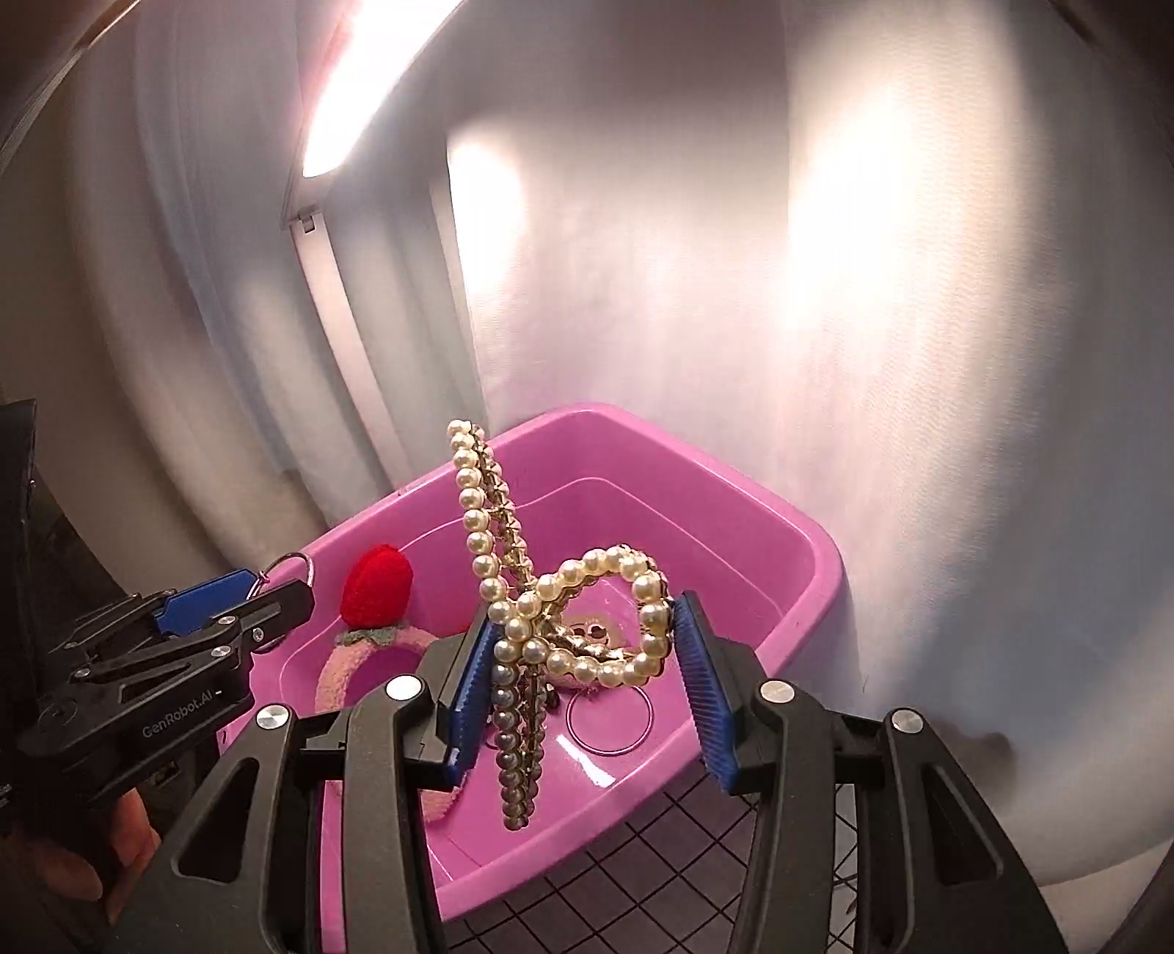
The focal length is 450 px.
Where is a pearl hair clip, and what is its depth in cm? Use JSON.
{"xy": [540, 647], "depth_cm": 10.2}
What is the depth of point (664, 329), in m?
0.29
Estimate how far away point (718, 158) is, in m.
0.18
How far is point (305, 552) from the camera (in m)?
0.27
